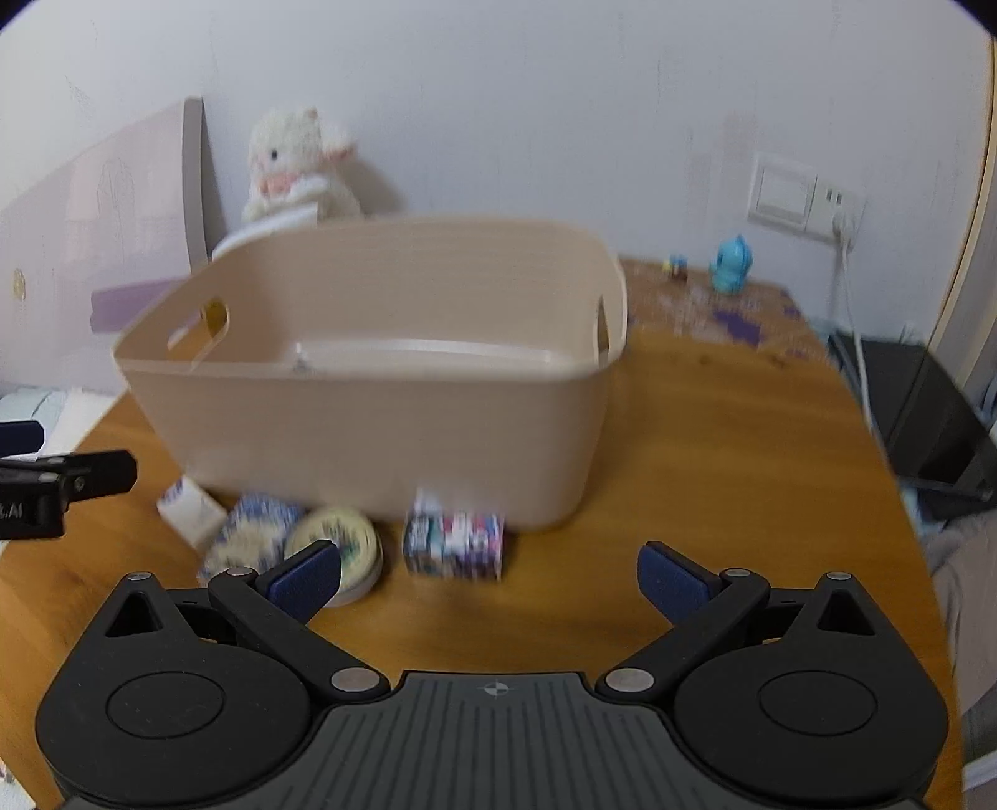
> Identify the one closer to the camera: the wooden table at (717,449) or the beige plastic basket at (387,399).
beige plastic basket
> Before I do anything, I need to know how wide the colourful little box at (453,541) is. Report lengths in centimetres.
3.3
> Let me know the length of the colourful little box at (453,541). Report lengths in centimetres.
5.0
